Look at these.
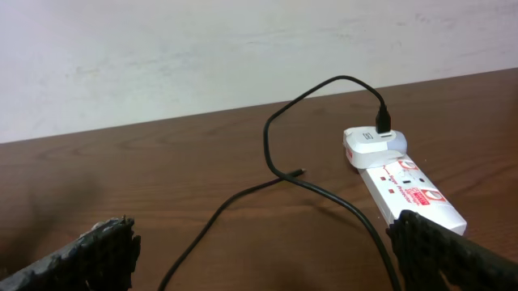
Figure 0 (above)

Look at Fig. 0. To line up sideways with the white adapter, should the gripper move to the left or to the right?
right
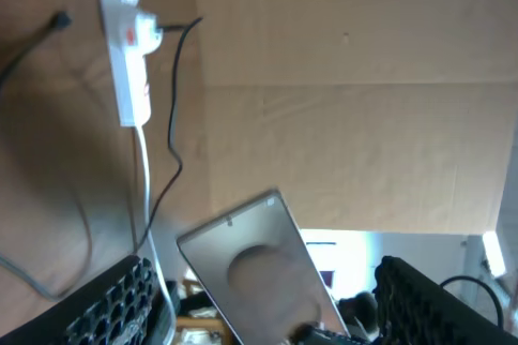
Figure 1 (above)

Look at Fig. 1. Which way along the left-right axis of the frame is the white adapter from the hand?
left
